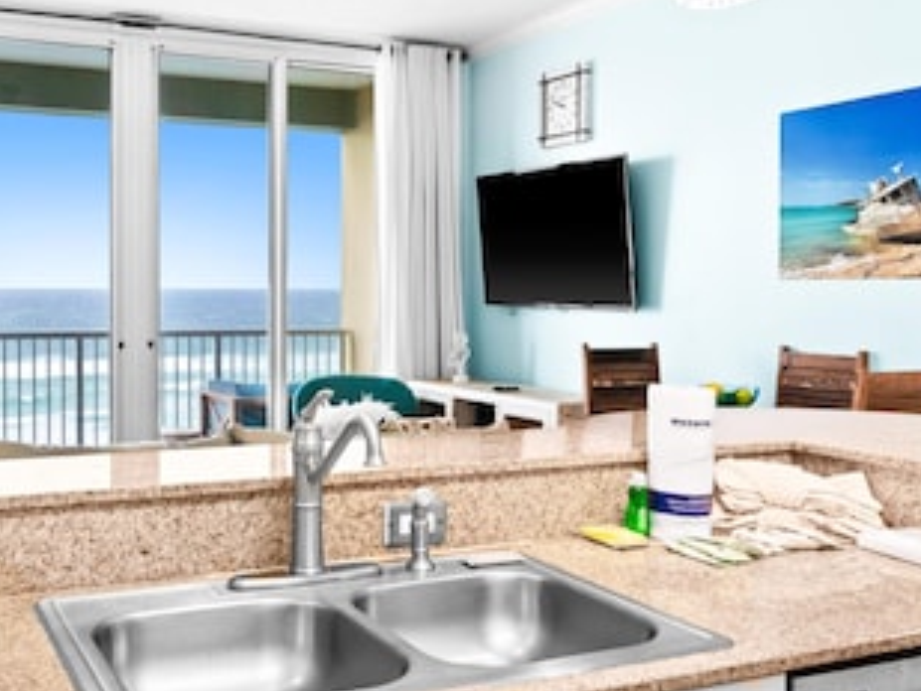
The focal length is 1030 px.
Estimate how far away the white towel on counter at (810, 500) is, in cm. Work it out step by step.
Edge pixels: (715, 505), (882, 511)
True size ≈ 29.2 cm
Size in pixels = sqrt((882 - 715)^2 + (511 - 505)^2) = 167 px
Depth = focal length * true size / size in pixels = 1030 * 29.2 / 167 = 180.1 cm
